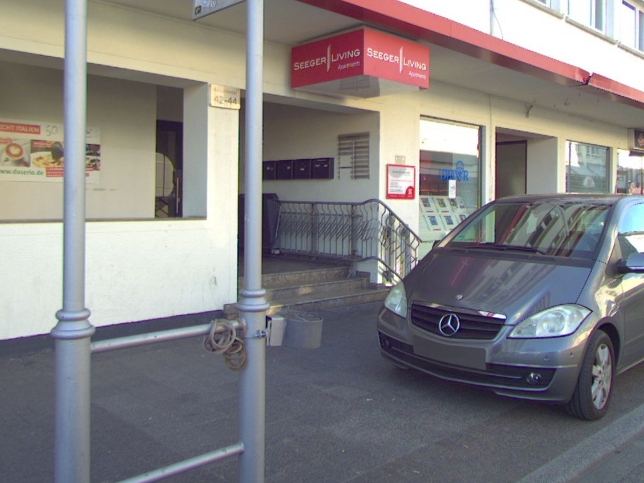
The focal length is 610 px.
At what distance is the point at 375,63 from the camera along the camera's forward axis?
6.74 meters

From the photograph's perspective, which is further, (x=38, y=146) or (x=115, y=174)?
(x=115, y=174)

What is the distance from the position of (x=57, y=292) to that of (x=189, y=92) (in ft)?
8.88

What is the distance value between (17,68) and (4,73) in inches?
7.0

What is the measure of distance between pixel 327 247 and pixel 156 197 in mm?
2848

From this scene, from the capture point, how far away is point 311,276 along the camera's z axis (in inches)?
346

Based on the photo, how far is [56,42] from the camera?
5.55 meters

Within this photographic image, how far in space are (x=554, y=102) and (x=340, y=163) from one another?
18.4 ft

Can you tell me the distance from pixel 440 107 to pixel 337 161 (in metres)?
1.97

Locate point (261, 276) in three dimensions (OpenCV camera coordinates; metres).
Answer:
(-0.81, 0.45, 8.16)

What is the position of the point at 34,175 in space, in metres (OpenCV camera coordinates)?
(-3.58, -0.79, 7.41)

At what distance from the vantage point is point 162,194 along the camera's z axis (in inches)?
348

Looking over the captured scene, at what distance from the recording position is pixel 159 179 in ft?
28.8

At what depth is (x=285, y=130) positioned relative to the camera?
1047cm

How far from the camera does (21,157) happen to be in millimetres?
7289

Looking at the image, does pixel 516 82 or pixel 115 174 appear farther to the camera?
pixel 516 82

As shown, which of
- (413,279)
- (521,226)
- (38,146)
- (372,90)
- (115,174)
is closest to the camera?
(413,279)

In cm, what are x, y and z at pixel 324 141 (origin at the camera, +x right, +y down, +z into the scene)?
(4, -156, 983)

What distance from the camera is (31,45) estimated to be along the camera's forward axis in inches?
213

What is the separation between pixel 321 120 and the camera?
9867 millimetres

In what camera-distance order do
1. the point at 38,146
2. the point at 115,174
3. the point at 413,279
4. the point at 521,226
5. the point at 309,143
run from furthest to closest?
the point at 309,143 → the point at 115,174 → the point at 38,146 → the point at 521,226 → the point at 413,279

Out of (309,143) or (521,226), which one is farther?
(309,143)

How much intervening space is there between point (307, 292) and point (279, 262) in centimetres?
118
